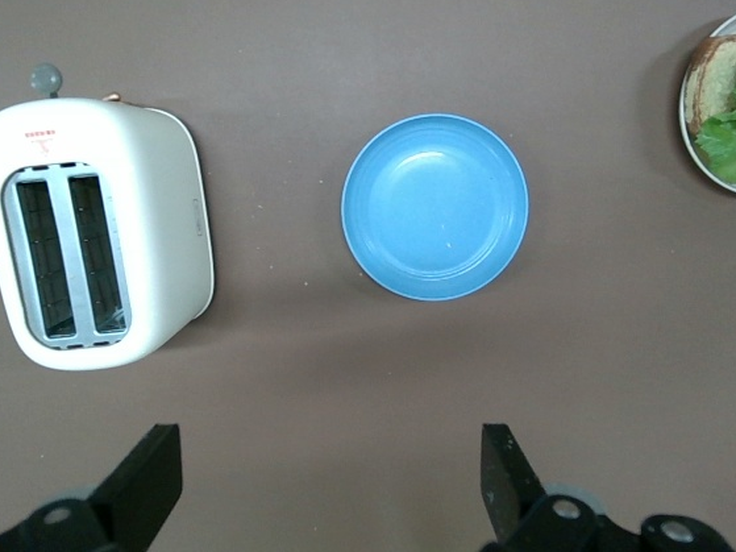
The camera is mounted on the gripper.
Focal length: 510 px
The lateral shift required before the jaws line up with the toaster is two hundred fifteen millimetres left.
Distance from the claw tips to the blue plate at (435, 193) is estimated at four hundred eighteen millimetres.
The gripper's remaining advance to be level with the toaster is two hundred sixty-three millimetres.
